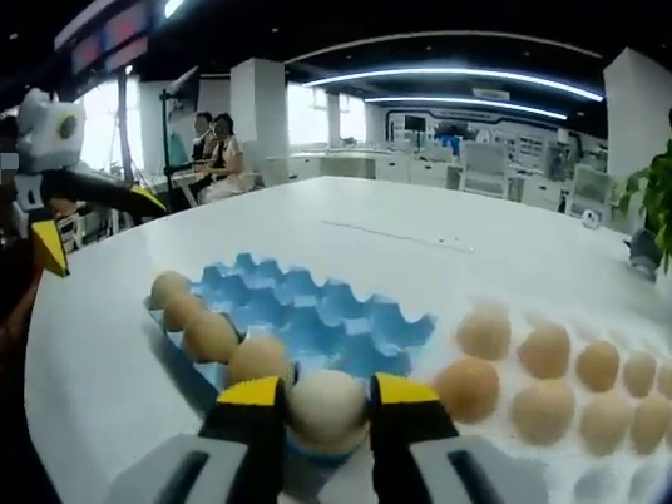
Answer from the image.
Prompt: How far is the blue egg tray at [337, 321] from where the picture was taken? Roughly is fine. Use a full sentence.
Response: In camera coordinates, the blue egg tray at [337, 321] has a depth of 194 mm.

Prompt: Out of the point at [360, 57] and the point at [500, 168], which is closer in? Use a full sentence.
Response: Comparing how far the point at [360, 57] and the point at [500, 168] are from the camera, the nearer is the point at [500, 168].

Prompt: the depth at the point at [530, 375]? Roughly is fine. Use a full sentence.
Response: The point at [530, 375] appears at a camera distance of 119 mm.

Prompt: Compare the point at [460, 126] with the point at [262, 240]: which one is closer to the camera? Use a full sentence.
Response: Of the point at [460, 126] and the point at [262, 240], nearest the camera position is the point at [262, 240].

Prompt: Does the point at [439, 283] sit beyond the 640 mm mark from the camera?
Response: no

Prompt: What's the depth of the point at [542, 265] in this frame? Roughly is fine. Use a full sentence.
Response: The distance between the camera and the point at [542, 265] comes out to 323 mm.

